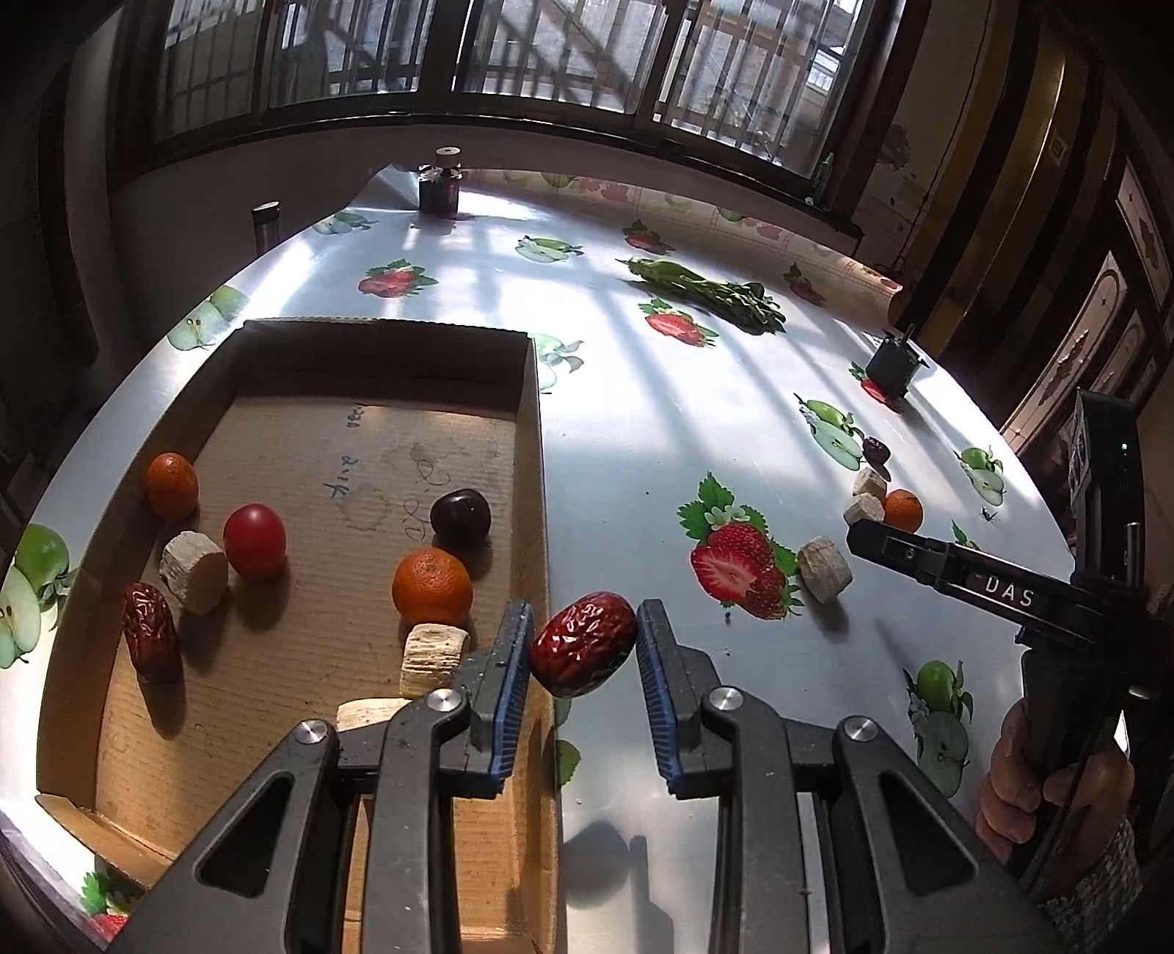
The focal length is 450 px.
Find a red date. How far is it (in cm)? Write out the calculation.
Position in the image: (585, 641)
Edge pixels: (557, 614), (612, 673)
Size in pixels = √((612 − 557)² + (673 − 614)²) = 81 px
True size ≈ 2.1 cm
Distance = focal length × true size / size in pixels = 450 × 2.1 / 81 = 11.7 cm
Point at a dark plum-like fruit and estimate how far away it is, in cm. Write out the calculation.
Position in the image: (462, 518)
Edge pixels: (433, 528), (489, 509)
Size in pixels = √((489 − 433)² + (528 − 509)²) = 59 px
True size ≈ 2.6 cm
Distance = focal length × true size / size in pixels = 450 × 2.6 / 59 = 19.8 cm
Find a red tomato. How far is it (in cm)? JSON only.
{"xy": [254, 531], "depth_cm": 14.6}
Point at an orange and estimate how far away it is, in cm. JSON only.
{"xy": [430, 584], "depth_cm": 15.2}
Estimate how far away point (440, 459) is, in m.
0.226
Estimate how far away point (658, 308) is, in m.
0.412
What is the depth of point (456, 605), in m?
0.155
